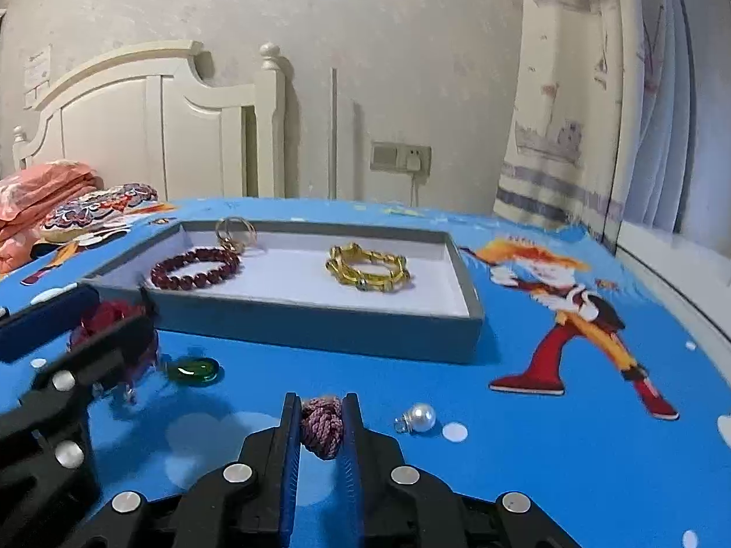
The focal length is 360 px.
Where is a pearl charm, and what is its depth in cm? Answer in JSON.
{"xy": [419, 417], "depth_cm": 15.5}
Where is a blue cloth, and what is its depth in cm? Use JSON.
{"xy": [193, 431], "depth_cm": 15.9}
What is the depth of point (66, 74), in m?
0.95
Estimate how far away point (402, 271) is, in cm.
28.3
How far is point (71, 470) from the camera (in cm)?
6.2
